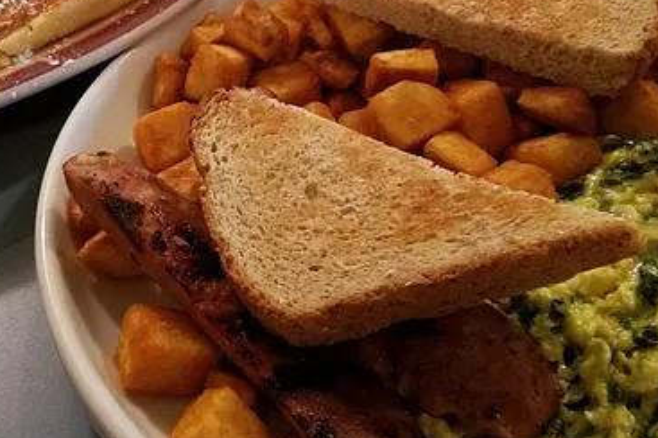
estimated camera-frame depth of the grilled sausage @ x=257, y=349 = 391 millimeters
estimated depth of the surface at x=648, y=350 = 380 millimeters
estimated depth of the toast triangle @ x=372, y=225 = 413 millimeters
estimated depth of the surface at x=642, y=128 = 453 millimeters
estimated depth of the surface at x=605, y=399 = 378 millimeters
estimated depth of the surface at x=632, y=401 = 378 millimeters
